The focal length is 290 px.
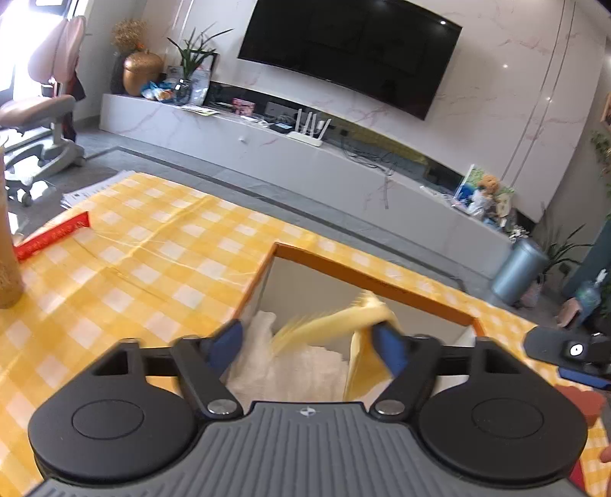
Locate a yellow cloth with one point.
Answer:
[336, 320]

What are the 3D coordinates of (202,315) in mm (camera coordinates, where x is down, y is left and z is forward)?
(69, 106, 276)

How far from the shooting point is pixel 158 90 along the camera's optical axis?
147.1cm

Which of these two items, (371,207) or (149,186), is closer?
(149,186)

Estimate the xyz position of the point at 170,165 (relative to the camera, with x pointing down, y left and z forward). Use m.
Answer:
(-0.471, 0.757, 1.439)

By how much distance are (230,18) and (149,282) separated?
1.853m

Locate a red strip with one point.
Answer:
(51, 235)

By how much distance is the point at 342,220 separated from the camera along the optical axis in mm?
1481

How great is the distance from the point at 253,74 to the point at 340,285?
1731 mm

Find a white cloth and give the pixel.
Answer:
(290, 371)

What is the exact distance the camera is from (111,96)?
1.487 meters

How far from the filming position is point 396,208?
1500 mm

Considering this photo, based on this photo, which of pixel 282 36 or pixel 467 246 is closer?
pixel 282 36

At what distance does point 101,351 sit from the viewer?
197 mm

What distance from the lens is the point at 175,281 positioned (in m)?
0.301

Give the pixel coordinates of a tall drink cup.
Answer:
[7,248]

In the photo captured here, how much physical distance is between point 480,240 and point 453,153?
0.541 metres

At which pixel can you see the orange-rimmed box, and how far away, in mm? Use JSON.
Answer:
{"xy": [367, 277], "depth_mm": 227}

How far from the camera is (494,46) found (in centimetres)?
108.5

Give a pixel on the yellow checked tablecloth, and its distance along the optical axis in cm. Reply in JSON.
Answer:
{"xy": [152, 245], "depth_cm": 33.4}

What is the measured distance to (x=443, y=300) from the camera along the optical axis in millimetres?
441

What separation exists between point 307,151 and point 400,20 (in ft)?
3.053

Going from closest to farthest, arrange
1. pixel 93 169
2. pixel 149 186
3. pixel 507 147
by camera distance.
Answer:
pixel 149 186 → pixel 93 169 → pixel 507 147
